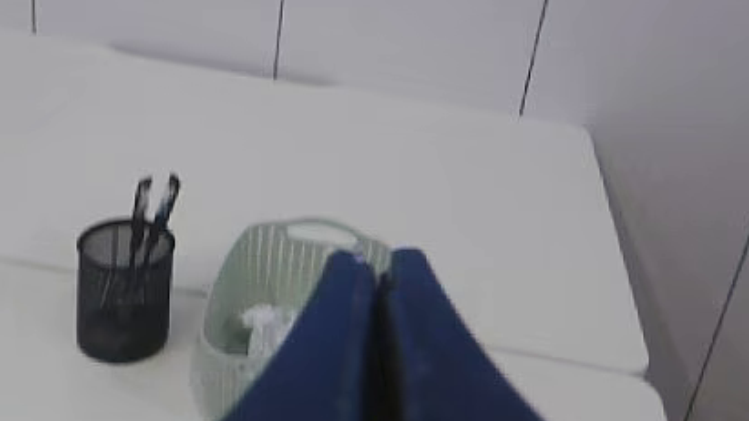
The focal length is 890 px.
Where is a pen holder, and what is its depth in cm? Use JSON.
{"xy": [124, 297], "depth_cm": 75.8}
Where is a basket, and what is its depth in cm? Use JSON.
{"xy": [274, 265], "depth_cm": 86.7}
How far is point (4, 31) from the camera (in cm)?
144.8
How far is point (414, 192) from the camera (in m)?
1.139
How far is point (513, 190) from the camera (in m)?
1.177
